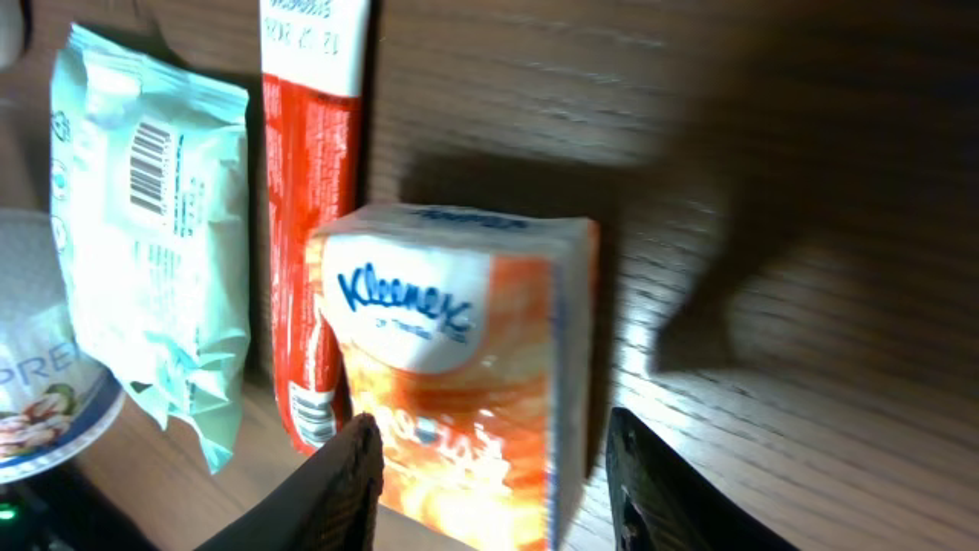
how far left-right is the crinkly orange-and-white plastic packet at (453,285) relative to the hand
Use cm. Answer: left: 0.5 centimeters
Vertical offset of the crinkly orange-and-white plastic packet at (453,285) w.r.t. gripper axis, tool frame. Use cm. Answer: up: 3.5 centimeters
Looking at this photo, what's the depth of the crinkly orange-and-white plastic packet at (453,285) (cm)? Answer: 8.2 centimeters
